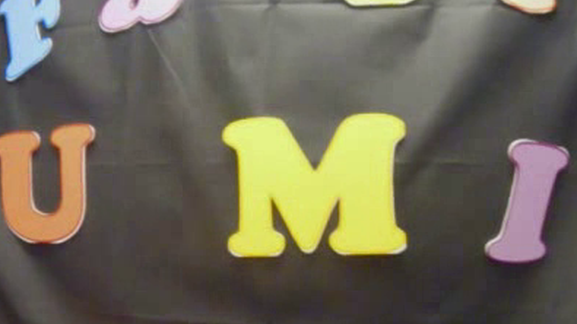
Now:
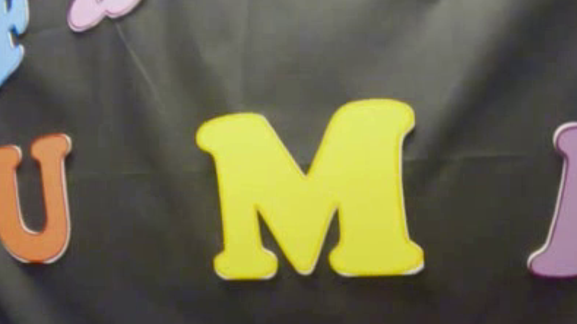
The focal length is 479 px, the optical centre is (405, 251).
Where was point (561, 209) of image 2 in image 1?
[513, 207]
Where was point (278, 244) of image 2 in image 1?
[286, 227]
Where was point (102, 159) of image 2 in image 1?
[124, 149]
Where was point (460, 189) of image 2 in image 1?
[435, 188]
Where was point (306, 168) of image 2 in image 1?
[315, 165]
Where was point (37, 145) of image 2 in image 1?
[57, 132]
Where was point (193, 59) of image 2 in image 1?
[222, 68]
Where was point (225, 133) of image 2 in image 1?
[248, 133]
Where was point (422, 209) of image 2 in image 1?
[406, 202]
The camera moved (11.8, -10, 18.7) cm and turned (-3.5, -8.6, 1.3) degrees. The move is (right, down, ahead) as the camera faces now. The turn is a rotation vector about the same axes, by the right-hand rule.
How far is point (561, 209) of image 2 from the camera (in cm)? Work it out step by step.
In image 1: (513, 207)
Lens distortion: too large to triangulate
Estimated depth ≈ 79.3 cm
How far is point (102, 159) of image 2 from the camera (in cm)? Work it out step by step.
In image 1: (124, 149)
Lens distortion: too large to triangulate
Estimated depth ≈ 81.6 cm
